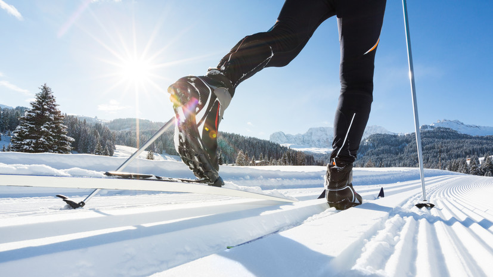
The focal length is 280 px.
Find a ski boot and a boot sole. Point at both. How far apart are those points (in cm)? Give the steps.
Ski boot: at (200, 120), depth: about 71.8 cm
Boot sole: at (191, 139), depth: about 70.2 cm
Offset in the image plane: about 5.2 cm
Depth offset = 71.8 - 70.2 = 1.6 cm
Distance = sqrt(offset in the image plane^2 + depth offset^2) = sqrt(5.2^2 + 1.6^2) = 5.4 cm
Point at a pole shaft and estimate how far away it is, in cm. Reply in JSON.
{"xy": [136, 153], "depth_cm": 98.7}
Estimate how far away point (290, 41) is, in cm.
84.4
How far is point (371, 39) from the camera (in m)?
0.90
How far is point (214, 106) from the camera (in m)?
0.73
